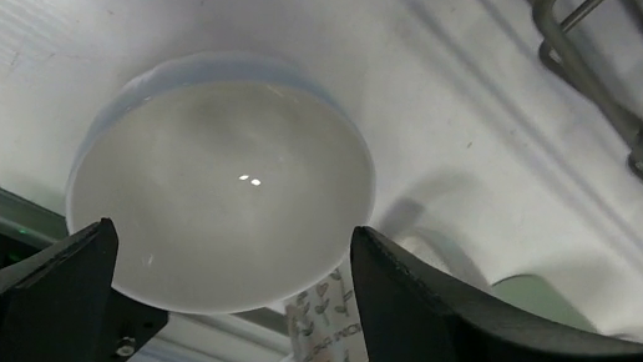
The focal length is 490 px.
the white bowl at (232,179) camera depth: 9.5 inches
